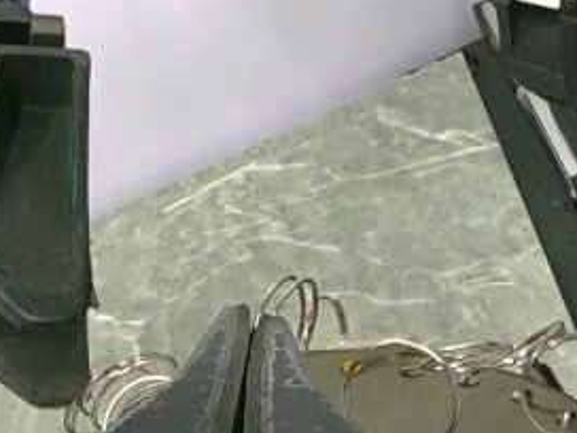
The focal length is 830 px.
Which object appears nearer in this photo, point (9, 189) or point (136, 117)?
point (9, 189)

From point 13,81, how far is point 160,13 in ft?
1.89

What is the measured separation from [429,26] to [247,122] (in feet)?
0.66

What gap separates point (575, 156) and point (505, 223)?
70mm

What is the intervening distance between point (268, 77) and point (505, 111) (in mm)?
255

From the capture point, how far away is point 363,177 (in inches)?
26.95

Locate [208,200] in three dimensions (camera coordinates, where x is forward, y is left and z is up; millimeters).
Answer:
(769, 73, 14)

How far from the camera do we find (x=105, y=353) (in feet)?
2.23

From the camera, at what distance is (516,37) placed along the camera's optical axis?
1.555ft

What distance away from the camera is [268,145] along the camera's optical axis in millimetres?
787

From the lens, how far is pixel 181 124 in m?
0.84

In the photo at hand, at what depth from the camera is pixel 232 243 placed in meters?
0.71

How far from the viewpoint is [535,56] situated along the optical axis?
0.47m

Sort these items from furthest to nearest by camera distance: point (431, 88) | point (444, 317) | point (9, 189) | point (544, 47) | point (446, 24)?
point (446, 24) > point (431, 88) > point (444, 317) > point (544, 47) > point (9, 189)

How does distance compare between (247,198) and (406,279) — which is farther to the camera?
(247,198)

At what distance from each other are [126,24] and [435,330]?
42.7 centimetres

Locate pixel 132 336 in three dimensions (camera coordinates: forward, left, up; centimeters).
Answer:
(67.9, 12.8, -9.8)

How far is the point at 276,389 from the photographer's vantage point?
10.6 centimetres

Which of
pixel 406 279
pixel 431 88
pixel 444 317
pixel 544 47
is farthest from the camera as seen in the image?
pixel 431 88

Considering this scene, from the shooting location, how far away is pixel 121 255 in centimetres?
77.6

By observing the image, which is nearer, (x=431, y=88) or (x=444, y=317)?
(x=444, y=317)

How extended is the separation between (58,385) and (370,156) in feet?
1.73

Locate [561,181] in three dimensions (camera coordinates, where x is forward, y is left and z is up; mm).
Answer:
(576, -189, 24)
